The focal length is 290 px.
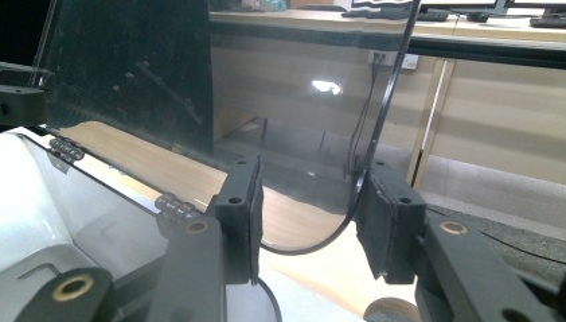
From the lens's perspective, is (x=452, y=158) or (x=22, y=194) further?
(x=452, y=158)

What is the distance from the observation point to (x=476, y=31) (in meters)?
0.925

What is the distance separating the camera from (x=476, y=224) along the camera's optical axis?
48.55 inches

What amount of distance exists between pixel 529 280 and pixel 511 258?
1.354 metres

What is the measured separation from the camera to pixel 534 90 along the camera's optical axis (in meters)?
0.952

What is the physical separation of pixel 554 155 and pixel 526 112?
0.598ft

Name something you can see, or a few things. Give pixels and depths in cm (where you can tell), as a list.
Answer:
- hinge (175,204)
- lid (133,74): 19.5 cm

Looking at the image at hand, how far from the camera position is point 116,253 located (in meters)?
0.187

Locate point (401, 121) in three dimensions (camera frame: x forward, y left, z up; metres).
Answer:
(1.211, -0.492, 0.162)

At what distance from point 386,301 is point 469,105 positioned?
108.9cm

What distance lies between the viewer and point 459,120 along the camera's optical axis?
3.642 feet

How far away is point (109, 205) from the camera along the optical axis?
16.0 centimetres

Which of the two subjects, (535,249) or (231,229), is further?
(535,249)

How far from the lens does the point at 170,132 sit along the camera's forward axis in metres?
0.184

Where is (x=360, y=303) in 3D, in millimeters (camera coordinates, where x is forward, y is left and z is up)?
(218, -59, -107)

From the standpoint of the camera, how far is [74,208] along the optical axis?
0.639 ft

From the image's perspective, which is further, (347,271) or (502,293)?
(347,271)

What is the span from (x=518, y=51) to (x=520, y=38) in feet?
0.980
